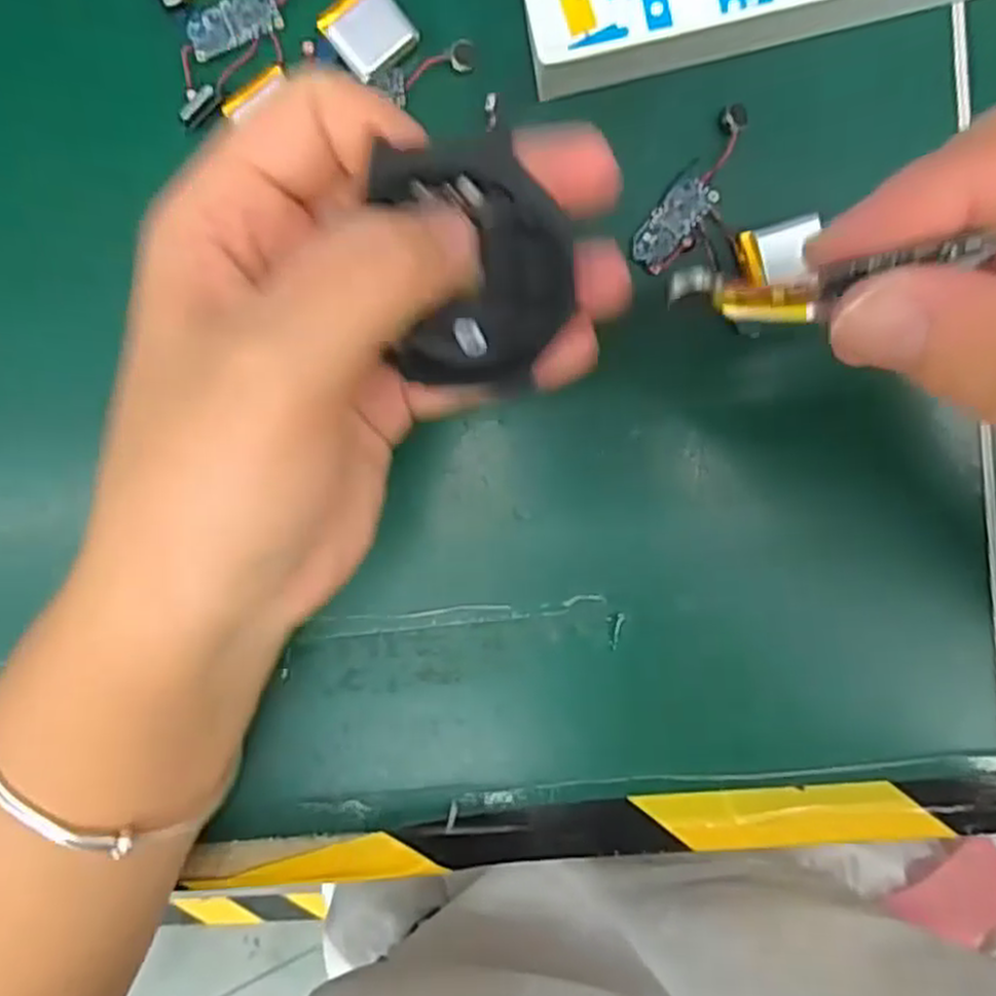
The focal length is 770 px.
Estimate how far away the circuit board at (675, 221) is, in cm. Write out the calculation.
Opposite edges: (709, 175), (641, 269)
Actual span ≈ 3.3 cm
Span in the image = √((709 − 641)² + (269 − 175)²) = 116 px
Depth = focal length × actual span ÷ span in the image = 770 × 3.3 ÷ 116 = 21.9 cm
